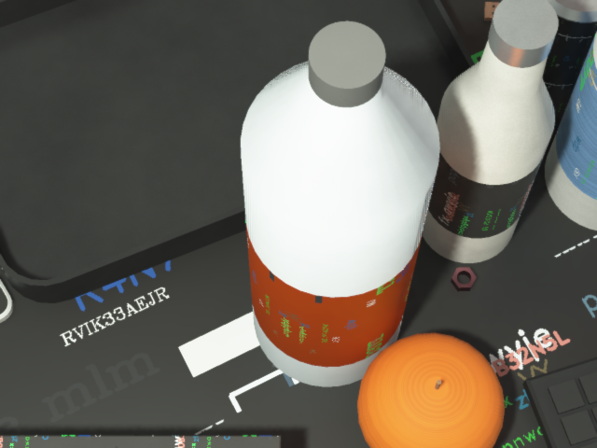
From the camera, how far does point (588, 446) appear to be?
0.775m

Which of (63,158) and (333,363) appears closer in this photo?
(333,363)

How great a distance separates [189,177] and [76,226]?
7.6 cm

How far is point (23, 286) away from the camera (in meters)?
0.803

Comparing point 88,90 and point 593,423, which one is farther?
point 88,90

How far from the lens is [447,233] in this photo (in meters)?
0.805

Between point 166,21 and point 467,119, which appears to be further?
point 166,21

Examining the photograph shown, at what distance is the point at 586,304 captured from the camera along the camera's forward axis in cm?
82.6

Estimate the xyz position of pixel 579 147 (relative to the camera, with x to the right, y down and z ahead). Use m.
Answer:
(0.159, -0.043, 0.778)

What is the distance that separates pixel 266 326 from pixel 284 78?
0.666ft

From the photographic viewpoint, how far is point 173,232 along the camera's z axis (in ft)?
2.655

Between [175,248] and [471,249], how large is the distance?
0.176 metres

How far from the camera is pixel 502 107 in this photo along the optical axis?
2.227 ft

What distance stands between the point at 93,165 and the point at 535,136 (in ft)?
0.960

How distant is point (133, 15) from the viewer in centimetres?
89.8

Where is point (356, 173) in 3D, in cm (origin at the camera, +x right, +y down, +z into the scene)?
(2.4, -2.1, 57.0)

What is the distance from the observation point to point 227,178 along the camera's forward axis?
2.798 feet

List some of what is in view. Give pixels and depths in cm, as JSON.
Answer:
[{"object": "bottle", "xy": [335, 205], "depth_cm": 58.0}]
